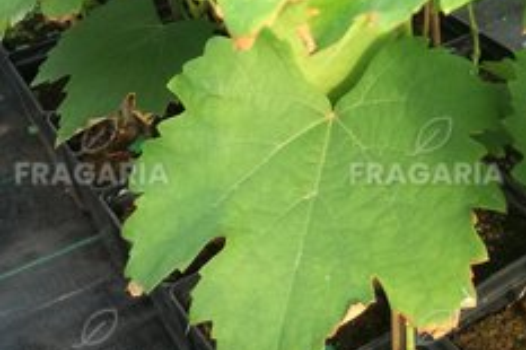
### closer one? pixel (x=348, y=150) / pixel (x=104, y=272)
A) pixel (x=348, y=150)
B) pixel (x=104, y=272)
A

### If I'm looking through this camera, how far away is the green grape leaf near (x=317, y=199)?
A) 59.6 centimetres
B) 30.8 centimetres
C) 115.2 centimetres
A

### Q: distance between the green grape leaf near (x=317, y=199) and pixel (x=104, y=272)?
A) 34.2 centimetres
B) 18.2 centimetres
A

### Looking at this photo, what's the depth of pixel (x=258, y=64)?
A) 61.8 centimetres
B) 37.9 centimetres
A

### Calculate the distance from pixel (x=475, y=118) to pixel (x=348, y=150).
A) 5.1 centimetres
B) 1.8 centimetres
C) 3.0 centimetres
A

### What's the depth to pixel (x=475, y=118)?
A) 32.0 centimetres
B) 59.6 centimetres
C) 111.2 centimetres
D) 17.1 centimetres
B

